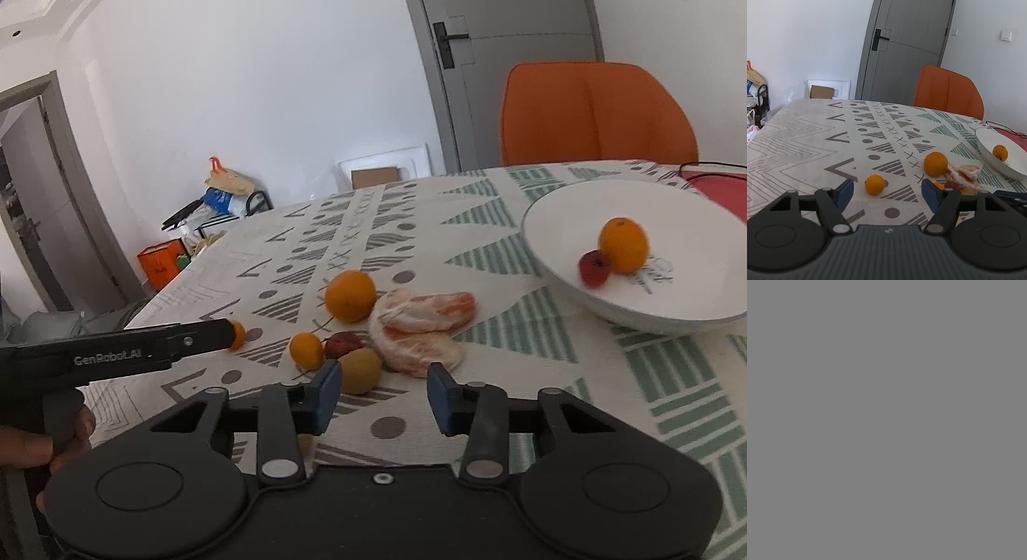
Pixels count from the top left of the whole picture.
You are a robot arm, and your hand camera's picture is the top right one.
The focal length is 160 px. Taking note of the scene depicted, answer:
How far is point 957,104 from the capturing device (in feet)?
2.720

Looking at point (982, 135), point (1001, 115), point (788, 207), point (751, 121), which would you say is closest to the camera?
point (788, 207)

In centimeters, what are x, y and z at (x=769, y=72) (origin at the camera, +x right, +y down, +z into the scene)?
(-122.0, -70.8, 121.7)

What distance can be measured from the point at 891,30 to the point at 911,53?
33.6 cm

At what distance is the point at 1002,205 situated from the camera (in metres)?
0.067

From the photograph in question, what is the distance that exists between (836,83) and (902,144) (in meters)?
1.431

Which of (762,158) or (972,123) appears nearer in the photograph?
(762,158)

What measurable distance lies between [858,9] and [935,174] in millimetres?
1635

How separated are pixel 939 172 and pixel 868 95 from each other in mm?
1534

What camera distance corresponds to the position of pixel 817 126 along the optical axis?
0.296m

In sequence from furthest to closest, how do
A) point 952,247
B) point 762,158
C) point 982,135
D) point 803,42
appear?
point 803,42 > point 982,135 > point 762,158 > point 952,247

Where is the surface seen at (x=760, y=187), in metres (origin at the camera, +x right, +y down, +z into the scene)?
(-0.156, 0.058, 0.145)

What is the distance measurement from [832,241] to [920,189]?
178 mm

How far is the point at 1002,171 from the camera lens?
0.258 m

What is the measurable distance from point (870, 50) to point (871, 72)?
242 millimetres

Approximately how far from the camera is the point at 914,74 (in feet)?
5.371

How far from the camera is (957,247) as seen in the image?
0.146ft

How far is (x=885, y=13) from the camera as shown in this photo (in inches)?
47.60

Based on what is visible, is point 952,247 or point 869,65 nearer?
point 952,247

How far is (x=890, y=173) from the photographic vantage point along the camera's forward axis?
8.79 inches

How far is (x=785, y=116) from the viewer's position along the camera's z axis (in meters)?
0.307

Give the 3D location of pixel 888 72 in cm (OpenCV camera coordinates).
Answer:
(2.0, -70.1, 156.8)
